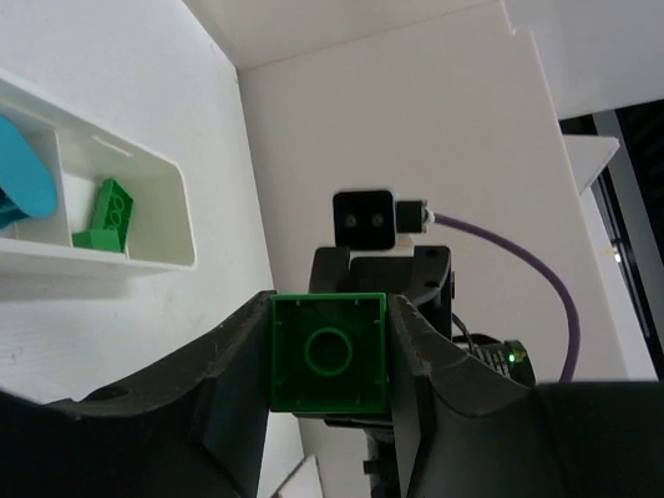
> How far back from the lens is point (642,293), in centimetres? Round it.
421 cm
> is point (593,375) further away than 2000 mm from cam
no
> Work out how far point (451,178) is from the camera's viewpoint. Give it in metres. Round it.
0.85 m
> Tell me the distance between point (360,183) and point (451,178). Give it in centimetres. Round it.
16 cm
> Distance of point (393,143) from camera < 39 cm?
no
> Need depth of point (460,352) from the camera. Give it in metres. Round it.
0.09 m
